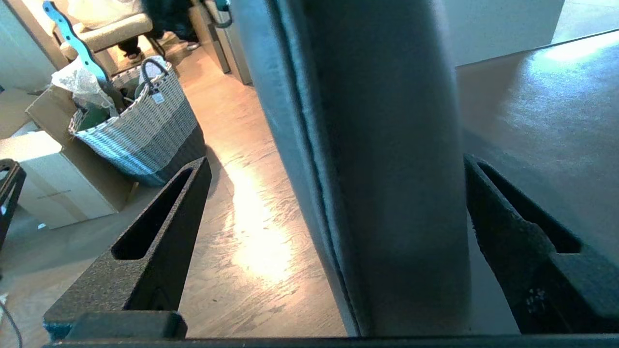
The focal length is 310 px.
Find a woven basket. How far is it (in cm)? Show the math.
Location: (149, 140)
Opposite edges: (102, 157), (185, 97)
Apparent span = √((185 − 102)² + (157 − 97)²) = 102 px
Physical span ≈ 37.6 cm
Distance = focal length × physical span ÷ apparent span = 310 × 37.6 ÷ 102 = 114.3 cm
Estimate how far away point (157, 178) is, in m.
1.181
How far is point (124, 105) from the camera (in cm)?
113.1
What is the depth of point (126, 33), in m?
1.932
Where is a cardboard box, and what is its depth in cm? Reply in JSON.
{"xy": [76, 189], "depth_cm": 107.1}
